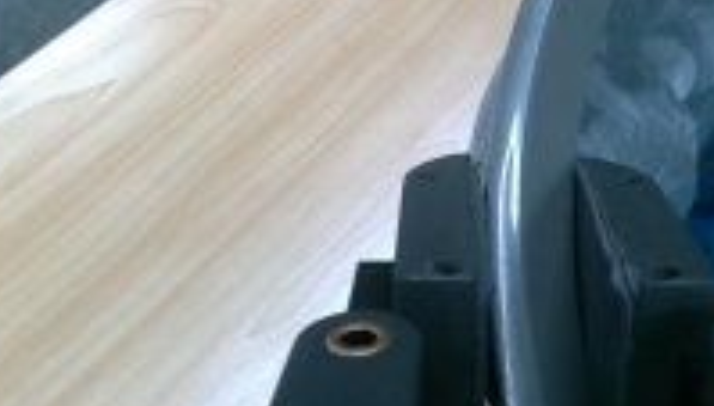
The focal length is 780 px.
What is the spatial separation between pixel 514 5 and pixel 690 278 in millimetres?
442

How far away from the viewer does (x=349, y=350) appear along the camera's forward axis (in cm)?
7.5

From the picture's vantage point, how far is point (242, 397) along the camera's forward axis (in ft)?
1.27

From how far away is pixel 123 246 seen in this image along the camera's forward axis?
0.42 m

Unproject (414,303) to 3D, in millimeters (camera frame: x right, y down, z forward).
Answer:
(6, 11, 82)

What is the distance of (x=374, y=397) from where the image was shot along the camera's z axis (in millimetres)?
68

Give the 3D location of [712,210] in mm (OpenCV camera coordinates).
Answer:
(133, 2, 276)

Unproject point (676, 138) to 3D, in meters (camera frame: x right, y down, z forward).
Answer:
(0.068, -0.014, 0.158)

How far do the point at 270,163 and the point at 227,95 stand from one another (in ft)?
0.17

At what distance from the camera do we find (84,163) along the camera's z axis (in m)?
0.45

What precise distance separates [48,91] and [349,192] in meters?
0.18

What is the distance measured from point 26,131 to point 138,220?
0.278ft

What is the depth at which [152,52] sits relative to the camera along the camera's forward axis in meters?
0.48

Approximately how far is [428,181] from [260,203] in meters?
0.33

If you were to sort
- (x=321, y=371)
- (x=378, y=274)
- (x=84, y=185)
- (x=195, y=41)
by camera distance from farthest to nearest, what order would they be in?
(x=195, y=41), (x=84, y=185), (x=378, y=274), (x=321, y=371)

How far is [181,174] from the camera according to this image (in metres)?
0.44

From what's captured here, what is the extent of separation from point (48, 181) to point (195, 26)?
12.4cm

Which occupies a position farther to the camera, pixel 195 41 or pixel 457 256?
pixel 195 41

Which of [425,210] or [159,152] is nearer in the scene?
[425,210]

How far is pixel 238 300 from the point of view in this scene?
40.9cm

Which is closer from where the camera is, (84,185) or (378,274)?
(378,274)

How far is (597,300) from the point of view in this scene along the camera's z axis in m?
0.09

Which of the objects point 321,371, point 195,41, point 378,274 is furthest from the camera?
point 195,41
